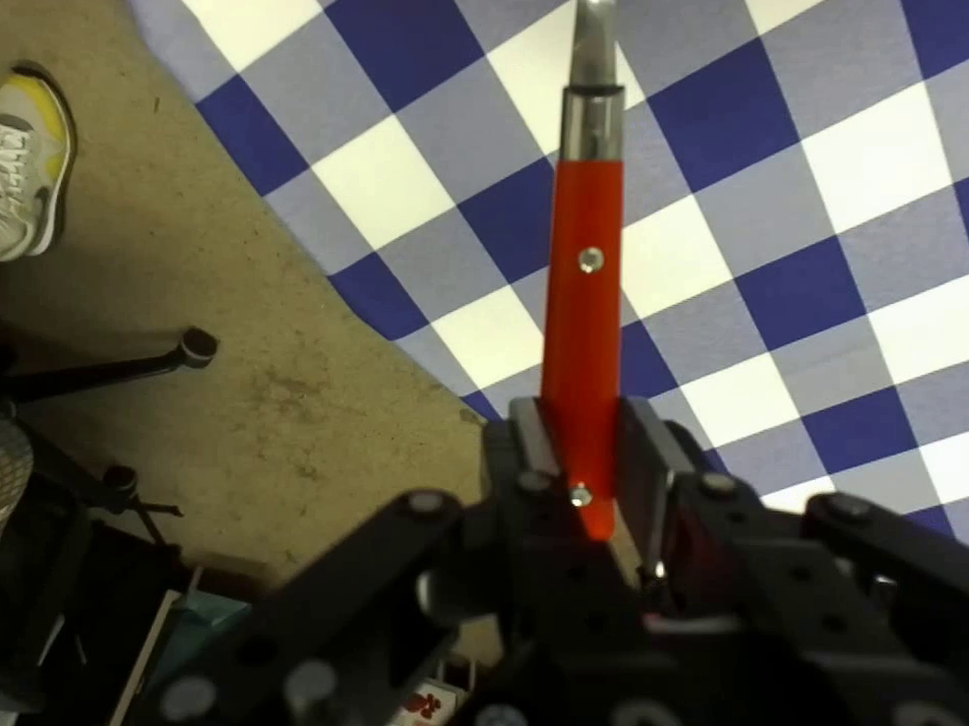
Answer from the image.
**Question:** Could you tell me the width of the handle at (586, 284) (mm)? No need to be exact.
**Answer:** Probably around 15 millimeters.

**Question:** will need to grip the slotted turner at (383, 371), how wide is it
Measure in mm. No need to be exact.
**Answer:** I don't see a slotted turner.

